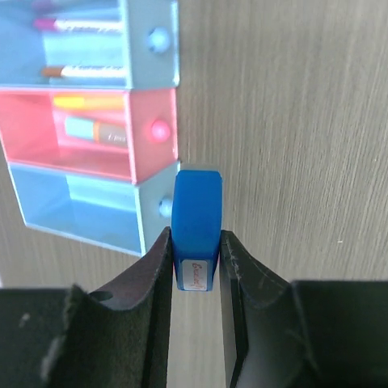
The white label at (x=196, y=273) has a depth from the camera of 5.3 inches.
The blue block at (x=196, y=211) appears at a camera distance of 5.1 inches.
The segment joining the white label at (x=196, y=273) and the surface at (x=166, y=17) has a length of 8.9 inches.
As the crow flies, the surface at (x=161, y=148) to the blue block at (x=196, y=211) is 7.1 inches.
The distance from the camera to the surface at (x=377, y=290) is 1.3 inches.
